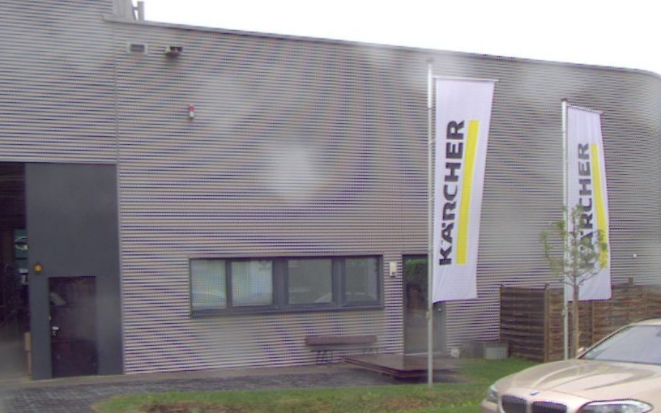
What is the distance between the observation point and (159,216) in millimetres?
18025

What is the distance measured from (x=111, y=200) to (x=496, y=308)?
1013 centimetres

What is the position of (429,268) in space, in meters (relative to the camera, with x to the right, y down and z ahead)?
(1.85, 1.12, 14.86)

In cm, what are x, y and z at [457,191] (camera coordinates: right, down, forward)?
(239, -26, 1527)

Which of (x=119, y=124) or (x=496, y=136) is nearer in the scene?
(x=119, y=124)

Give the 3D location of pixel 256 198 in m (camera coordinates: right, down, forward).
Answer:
(-1.77, -0.16, 18.99)

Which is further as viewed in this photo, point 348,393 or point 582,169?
point 582,169

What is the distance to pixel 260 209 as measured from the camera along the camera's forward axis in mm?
19030

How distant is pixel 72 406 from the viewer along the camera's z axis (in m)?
10.8

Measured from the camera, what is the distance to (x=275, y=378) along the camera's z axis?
14344 millimetres

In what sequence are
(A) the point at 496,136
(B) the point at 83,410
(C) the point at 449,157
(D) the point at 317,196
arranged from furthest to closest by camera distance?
1. (A) the point at 496,136
2. (D) the point at 317,196
3. (C) the point at 449,157
4. (B) the point at 83,410

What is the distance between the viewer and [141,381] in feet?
46.5

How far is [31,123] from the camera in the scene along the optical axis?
17.1m

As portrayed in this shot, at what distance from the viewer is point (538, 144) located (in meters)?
22.4

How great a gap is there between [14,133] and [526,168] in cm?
1318

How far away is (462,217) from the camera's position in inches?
604

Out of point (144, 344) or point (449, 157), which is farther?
point (144, 344)

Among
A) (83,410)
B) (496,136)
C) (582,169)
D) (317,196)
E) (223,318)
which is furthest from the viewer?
(496,136)

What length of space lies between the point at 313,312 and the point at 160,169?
4.89m

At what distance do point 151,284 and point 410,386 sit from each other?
6.79 meters

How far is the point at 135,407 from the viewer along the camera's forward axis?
1018cm

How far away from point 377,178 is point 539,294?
4.82m

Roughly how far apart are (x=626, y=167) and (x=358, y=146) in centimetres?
870
